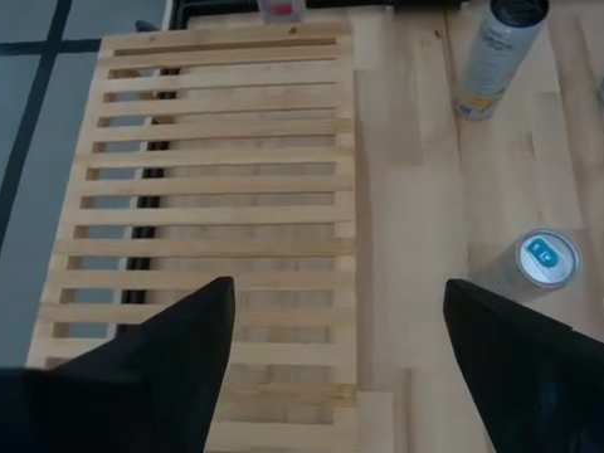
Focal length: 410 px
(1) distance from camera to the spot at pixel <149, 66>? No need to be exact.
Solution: About 40 cm
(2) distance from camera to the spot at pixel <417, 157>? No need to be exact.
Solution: About 52 cm
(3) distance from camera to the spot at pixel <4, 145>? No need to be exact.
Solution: About 170 cm
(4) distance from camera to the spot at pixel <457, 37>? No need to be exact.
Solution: About 57 cm
